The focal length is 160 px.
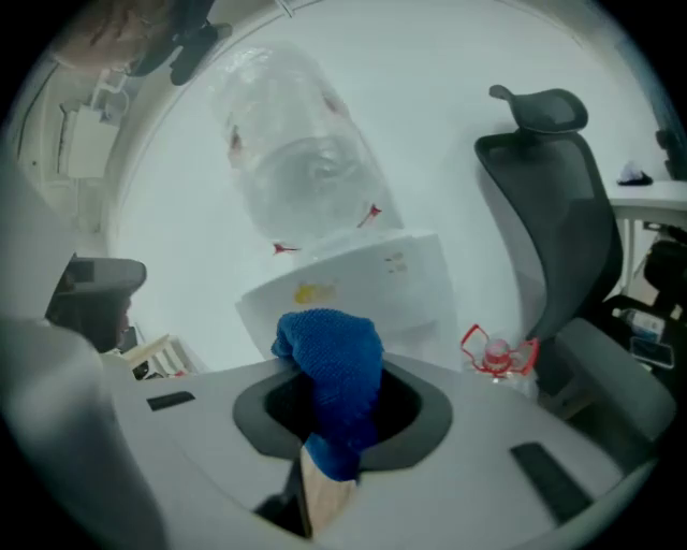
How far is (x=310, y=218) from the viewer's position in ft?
0.77

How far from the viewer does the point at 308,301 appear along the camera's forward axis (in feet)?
0.61

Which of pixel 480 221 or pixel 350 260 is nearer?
pixel 350 260

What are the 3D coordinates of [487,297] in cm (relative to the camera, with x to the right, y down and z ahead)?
(43.9, 7.8, 39.9)

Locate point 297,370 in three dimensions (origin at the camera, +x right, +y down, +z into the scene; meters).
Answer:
(-0.023, 0.049, 0.072)

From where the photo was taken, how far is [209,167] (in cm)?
45.8

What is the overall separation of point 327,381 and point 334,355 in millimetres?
13

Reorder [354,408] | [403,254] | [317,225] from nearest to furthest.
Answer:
[354,408]
[403,254]
[317,225]

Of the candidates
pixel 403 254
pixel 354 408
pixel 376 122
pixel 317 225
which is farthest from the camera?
pixel 376 122

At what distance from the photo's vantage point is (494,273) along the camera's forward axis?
383 mm

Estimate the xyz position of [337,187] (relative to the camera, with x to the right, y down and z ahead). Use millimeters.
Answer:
(-9, -120, 217)

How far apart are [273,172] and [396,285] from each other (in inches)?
8.55

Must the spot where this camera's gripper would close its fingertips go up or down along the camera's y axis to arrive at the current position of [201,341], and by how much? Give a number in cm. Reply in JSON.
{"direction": "down", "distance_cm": 37.1}

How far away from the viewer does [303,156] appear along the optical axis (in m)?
0.18

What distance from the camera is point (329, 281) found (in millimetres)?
176

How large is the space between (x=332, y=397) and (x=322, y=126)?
285 millimetres

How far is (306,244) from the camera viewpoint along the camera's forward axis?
261 mm

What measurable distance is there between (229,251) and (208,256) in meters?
0.14

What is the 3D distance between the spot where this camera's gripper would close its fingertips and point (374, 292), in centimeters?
8.0

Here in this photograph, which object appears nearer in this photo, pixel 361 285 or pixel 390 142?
pixel 361 285

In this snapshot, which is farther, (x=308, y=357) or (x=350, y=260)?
(x=350, y=260)

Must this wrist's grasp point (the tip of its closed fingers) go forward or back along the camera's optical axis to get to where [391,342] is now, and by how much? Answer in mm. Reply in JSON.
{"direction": "forward", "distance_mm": 78}

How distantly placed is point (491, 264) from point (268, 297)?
560 millimetres

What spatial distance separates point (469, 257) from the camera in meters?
0.39

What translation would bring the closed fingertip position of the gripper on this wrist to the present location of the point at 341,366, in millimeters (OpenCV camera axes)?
(6, -10, -39)

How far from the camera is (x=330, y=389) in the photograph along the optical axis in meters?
0.07

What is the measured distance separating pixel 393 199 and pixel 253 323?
1.361 feet
